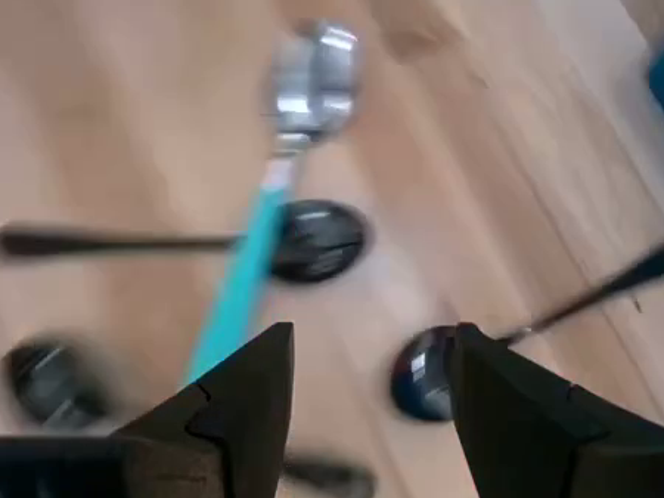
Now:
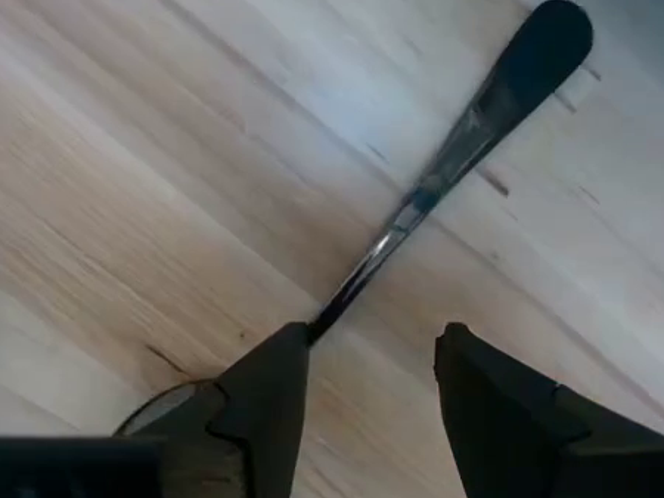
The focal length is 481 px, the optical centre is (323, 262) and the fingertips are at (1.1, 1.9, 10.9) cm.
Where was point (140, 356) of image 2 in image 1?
[438, 305]
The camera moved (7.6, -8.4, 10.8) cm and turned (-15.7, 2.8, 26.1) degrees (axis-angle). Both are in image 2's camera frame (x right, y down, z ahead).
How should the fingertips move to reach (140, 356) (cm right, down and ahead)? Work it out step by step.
Same point in image 1: (438, 305)
Lens distortion: small
Corrected for the turn = (438, 305) rotated by (15.7, -2.8, -26.1) degrees = (394, 126)
Disparity in x = 394 - 140 = 254 px
Pixels from centre = 394 - 323 = 71 px
Depth = (focal length × move right - pixels from centre × move ahead) / disparity = (481 × 7.6 - 71 × 10.8) / 254 = (3655.6 - 766.8) / 254 = 2888.8 / 254 = 11.4 cm
Right of the camera = (x - centre x) × depth / focal length = (140 - 323) × 11.4 / 481 = -4.3 cm
Down from the camera = (y - centre y) × depth / focal length = (356 - 262) × 11.4 / 481 = 2.2 cm
Offset = (right, down, depth) - fingertips = (-4.3, 2.2, 11.4) - (1.1, 1.9, 10.9) = (-5.4, 0.3, 0.5) cm
If I closed now, would that point be between the fingertips? no
